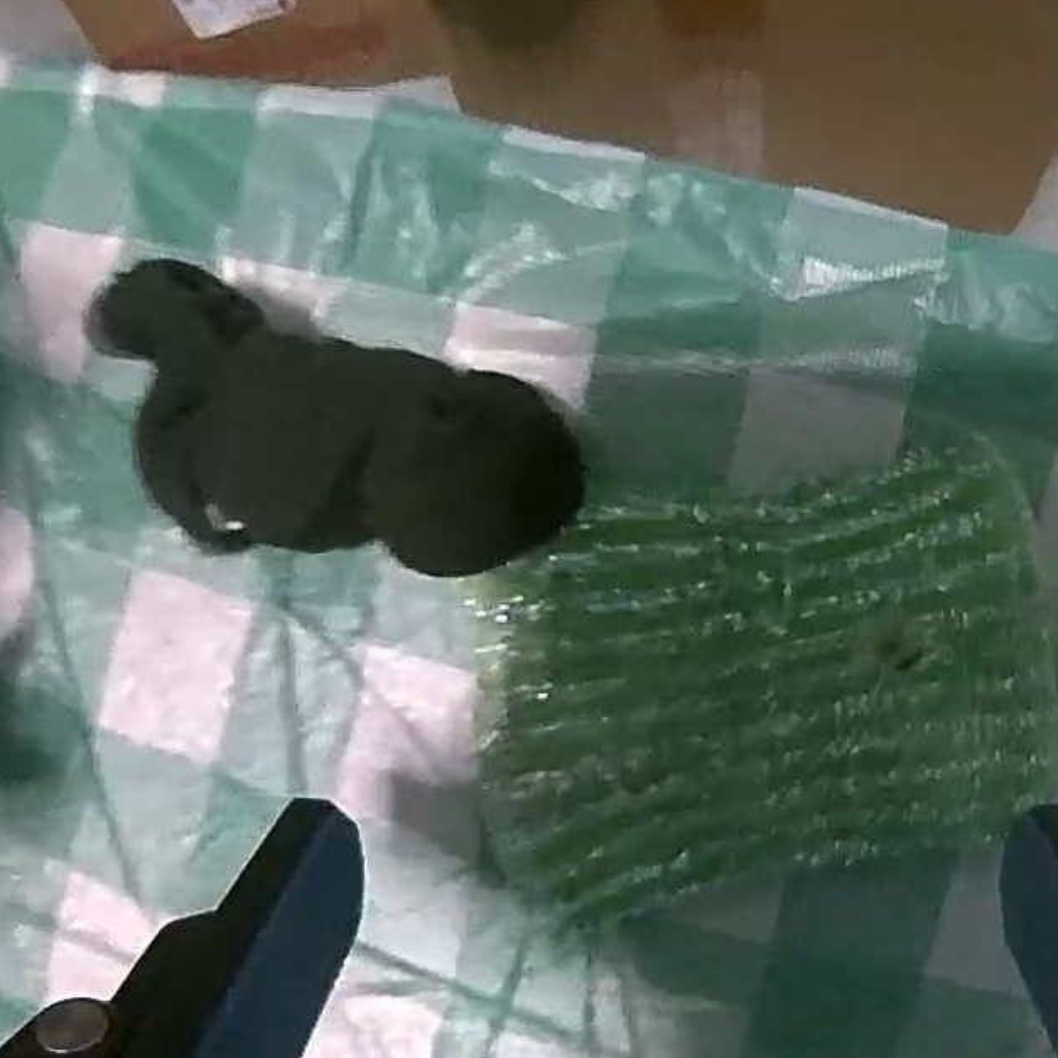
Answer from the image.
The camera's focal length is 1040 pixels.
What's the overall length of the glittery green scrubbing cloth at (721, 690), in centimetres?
10 centimetres

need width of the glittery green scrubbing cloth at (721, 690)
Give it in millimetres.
66 millimetres

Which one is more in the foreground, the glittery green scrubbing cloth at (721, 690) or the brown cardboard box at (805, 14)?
The glittery green scrubbing cloth

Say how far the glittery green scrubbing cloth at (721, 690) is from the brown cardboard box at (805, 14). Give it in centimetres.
35 centimetres

